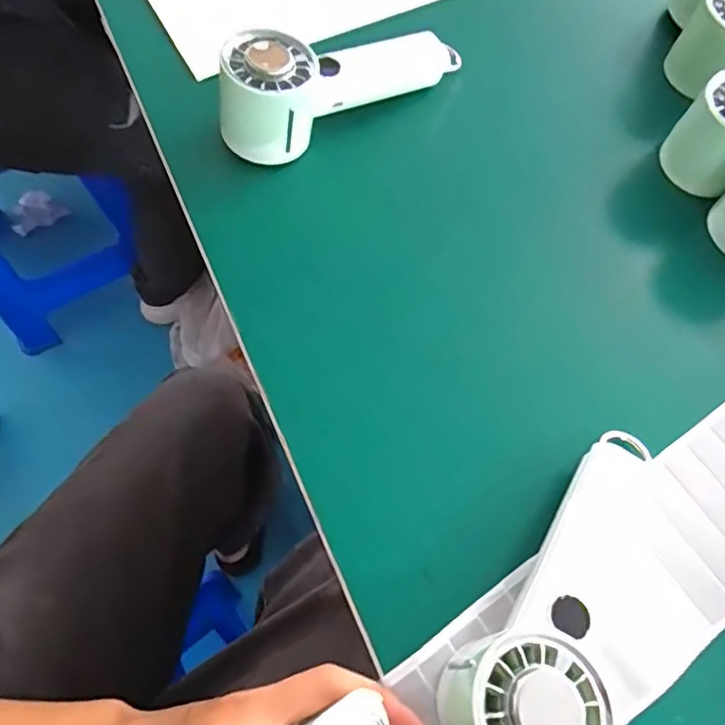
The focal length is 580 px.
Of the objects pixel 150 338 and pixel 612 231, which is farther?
pixel 150 338

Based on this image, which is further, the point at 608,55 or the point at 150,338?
the point at 150,338

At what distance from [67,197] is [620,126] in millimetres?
1204

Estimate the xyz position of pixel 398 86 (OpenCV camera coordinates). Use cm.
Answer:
(2.7, -20.3, 42.4)

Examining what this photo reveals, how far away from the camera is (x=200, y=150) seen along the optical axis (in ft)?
1.390

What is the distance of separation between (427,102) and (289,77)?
0.116 meters

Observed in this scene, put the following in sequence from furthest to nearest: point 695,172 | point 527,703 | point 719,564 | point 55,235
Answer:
1. point 55,235
2. point 695,172
3. point 719,564
4. point 527,703

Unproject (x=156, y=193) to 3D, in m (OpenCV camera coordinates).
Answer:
(-0.312, -0.255, 0.872)

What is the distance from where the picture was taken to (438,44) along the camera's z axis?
42.9 cm

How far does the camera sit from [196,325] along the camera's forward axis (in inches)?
39.82

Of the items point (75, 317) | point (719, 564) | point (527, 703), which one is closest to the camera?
point (527, 703)

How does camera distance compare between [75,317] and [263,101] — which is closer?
[263,101]

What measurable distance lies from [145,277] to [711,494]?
968 mm

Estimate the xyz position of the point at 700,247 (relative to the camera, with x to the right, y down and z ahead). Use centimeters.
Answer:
(24.4, -8.3, 41.6)

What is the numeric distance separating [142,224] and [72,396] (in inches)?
20.18

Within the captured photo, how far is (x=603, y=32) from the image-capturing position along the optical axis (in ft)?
1.582

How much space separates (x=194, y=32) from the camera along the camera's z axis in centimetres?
69.7

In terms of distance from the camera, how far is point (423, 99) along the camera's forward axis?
0.432 m

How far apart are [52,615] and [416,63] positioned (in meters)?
0.514

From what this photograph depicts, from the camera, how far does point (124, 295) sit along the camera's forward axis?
111.1cm

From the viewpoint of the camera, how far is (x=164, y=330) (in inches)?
45.58

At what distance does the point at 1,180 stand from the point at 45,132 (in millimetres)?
510

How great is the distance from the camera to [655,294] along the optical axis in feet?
1.379
